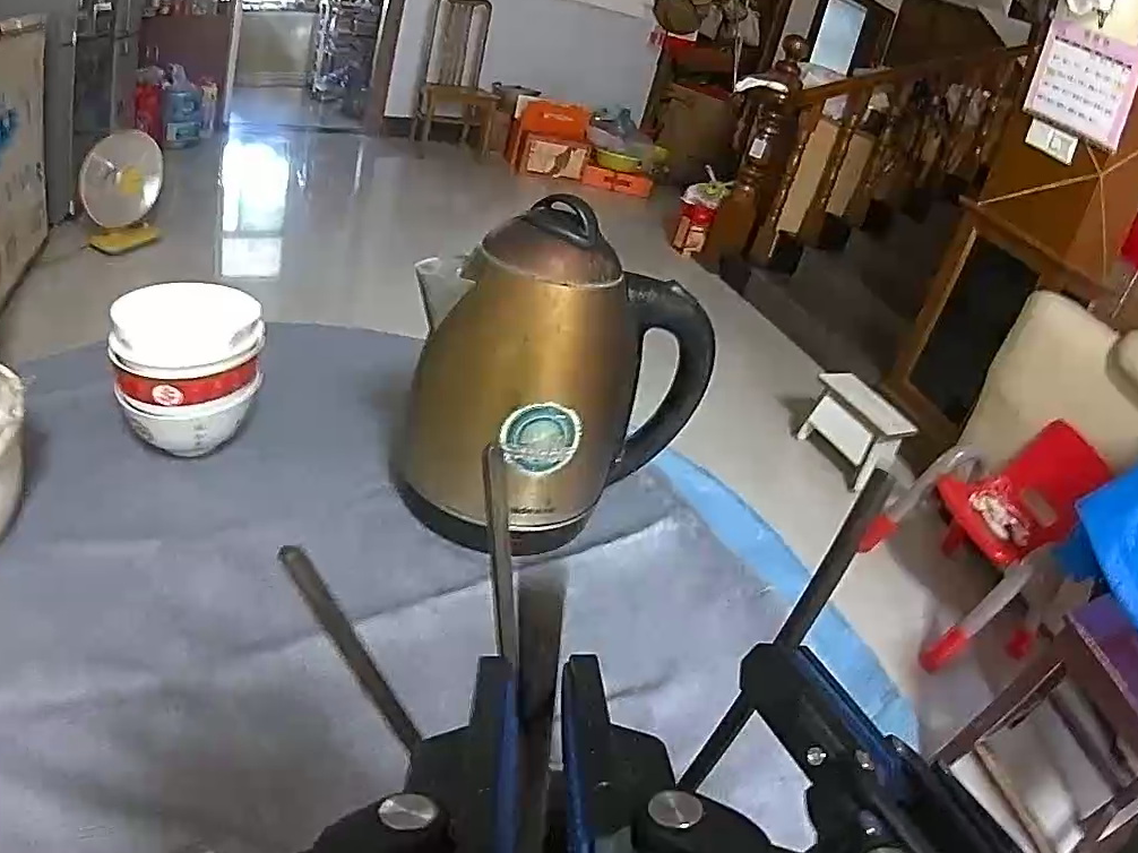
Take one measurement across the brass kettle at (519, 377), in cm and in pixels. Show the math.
Actual size ~ 22.3 cm
Endpoints: (400, 496), (627, 271)
Size in the image = sqrt((627 - 400)**2 + (496 - 271)**2) = 320 px
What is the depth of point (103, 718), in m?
0.318
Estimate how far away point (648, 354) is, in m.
2.235
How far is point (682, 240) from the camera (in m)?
3.181
